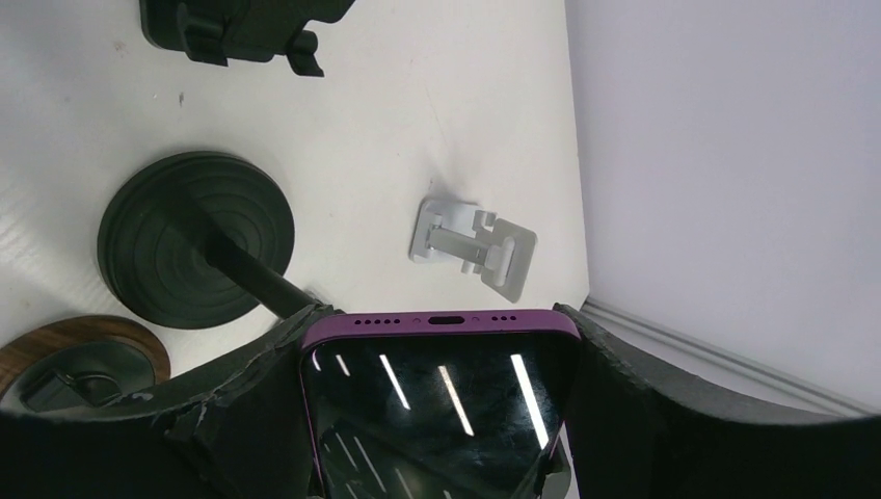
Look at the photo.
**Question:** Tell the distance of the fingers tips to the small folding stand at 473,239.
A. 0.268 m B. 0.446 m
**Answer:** A

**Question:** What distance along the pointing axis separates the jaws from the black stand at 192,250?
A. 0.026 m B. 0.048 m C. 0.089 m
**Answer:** C

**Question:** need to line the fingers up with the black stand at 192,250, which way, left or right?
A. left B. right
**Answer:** A

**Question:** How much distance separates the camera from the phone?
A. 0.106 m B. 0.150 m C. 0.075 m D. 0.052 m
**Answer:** A

